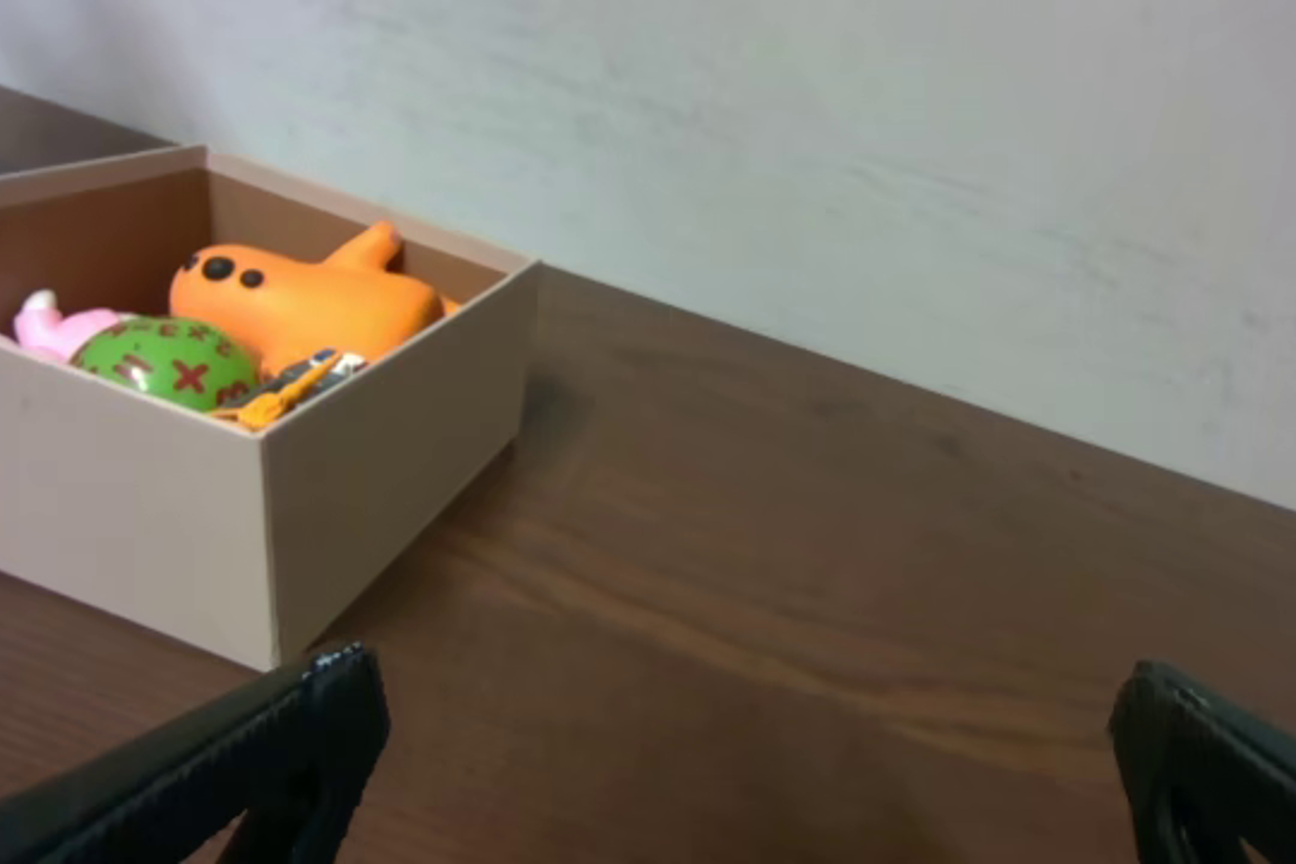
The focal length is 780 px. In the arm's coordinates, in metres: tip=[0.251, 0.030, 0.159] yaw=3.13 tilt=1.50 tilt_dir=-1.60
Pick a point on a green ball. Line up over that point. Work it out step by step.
Green ball: at (164, 356)
Where the gripper would land: below the picture
Error right in the picture ≈ -0.194 m
Error up in the picture ≈ 0.185 m
Picture right, in the arm's axes = (cos(yaw), sin(yaw)) = (cos(3.13), sin(3.13)) = (-1.000, 0.012)
Picture up, in the arm's axes = (-sin(yaw), cos(yaw)) = (-0.012, -1.000)
Move = error right × picture right + error up × picture up = -0.194 × (-1.000, 0.012) + 0.185 × (-0.012, -1.000) = (0.192, -0.187) m
New position = tip + move = (0.251, 0.030) + (0.192, -0.187) = (0.443, -0.157) m
Distance to move = √(0.192² + (-0.187)²) = 0.268 m
Lined up before moving (within 0.02 m)? 0.268 ≥ 0.02, so no
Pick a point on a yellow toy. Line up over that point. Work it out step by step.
Yellow toy: at (294, 308)
Where the gripper would land: below the picture
Error right in the picture ≈ -0.184 m
Error up in the picture ≈ 0.254 m
Picture right, in the arm's axes = (cos(yaw), sin(yaw)) = (cos(3.13), sin(3.13)) = (-1.000, 0.012)
Picture up, in the arm's axes = (-sin(yaw), cos(yaw)) = (-0.012, -1.000)
Move = error right × picture right + error up × picture up = -0.184 × (-1.000, 0.012) + 0.254 × (-0.012, -1.000) = (0.181, -0.256) m
New position = tip + move = (0.251, 0.030) + (0.181, -0.256) = (0.432, -0.226) m
Distance to move = √(0.181² + (-0.256)²) = 0.314 m
Lined up before moving (within 0.02 m)? 0.314 ≥ 0.02, so no
